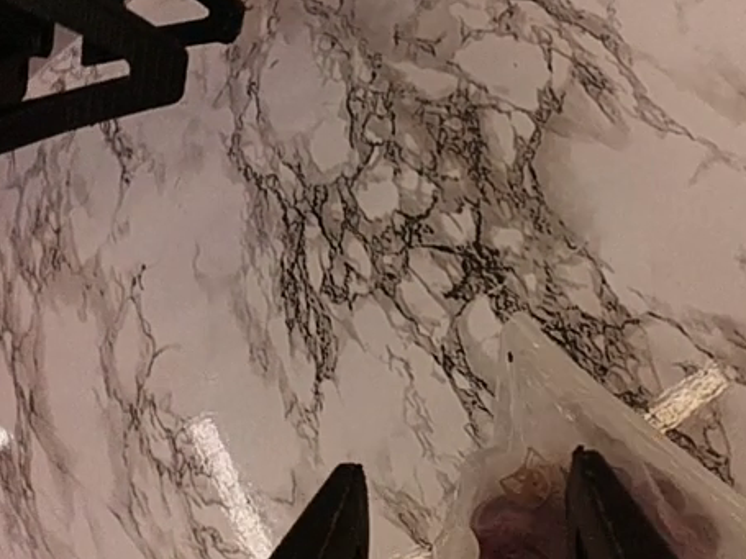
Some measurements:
### How far left or right should I steer the arm to line up with the bag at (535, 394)? Tell me briefly.
About 34mm to the right.

